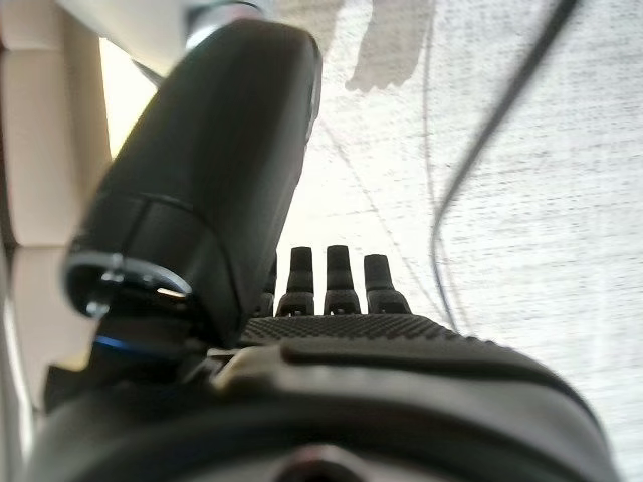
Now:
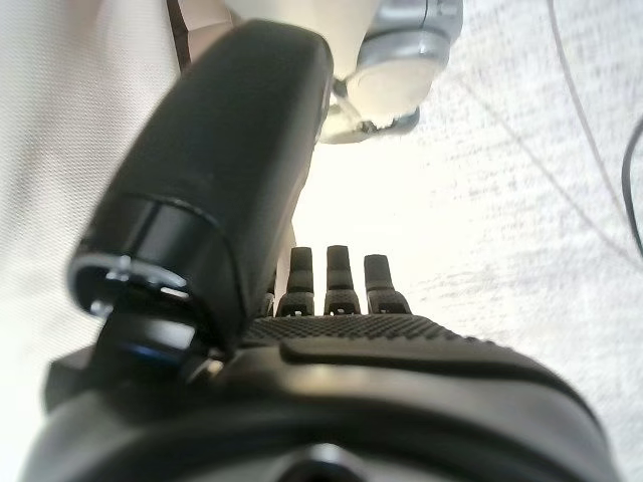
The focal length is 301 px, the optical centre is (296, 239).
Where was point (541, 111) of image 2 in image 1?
[384, 189]
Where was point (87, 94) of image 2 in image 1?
out of view
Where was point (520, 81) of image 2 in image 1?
[370, 160]
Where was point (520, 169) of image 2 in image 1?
[366, 234]
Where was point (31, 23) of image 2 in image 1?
out of view
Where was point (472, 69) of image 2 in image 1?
[333, 141]
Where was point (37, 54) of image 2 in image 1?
out of view
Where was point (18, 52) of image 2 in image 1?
out of view
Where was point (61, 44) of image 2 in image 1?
out of view
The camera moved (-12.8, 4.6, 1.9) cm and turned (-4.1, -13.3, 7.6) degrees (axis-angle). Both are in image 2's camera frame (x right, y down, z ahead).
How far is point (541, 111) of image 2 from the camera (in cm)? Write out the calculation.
Match in image 1: (384, 189)
Lens distortion: small
Corrected for the turn = (384, 189) rotated by (4.1, 13.3, -7.6) degrees = (459, 143)
Shift in x = 459 - 541 = -82 px
Pixels from centre = 459 - 296 = 163 px
Depth = (focal length · move right - pixels from centre · move ahead) / shift = (301 · (-12.8) - 163 · 1.9) / (-82) = (-3852.8 - 309.7) / (-82) = -4162.5 / (-82) = 50.8 cm
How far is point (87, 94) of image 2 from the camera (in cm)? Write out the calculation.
Match in image 1: out of view, so can't triangulate
Estimated depth ≈ 30.6 cm
